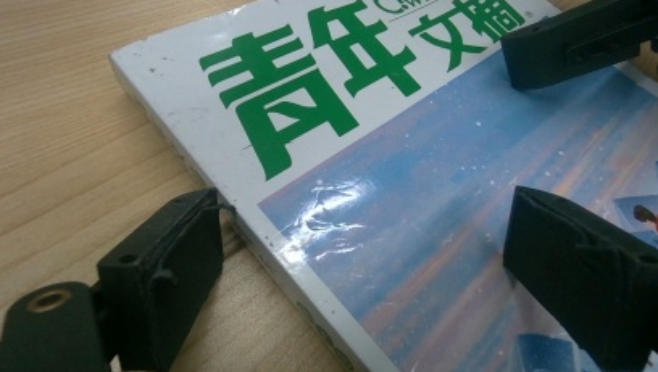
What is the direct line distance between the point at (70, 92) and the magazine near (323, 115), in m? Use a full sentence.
The straight-line distance between the point at (70, 92) and the magazine near (323, 115) is 0.089 m.
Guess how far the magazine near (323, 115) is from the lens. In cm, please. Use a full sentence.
The z-distance from the camera to the magazine near (323, 115) is 11.2 cm.
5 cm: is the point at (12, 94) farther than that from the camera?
yes
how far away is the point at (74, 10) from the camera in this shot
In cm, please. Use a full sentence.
The point at (74, 10) sits 14.0 cm from the camera.
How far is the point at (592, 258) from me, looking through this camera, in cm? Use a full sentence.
Relative to the camera, the point at (592, 258) sits at a depth of 6.7 cm.
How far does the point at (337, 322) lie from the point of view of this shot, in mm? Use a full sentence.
From where the picture was taken, the point at (337, 322) is about 82 mm away.
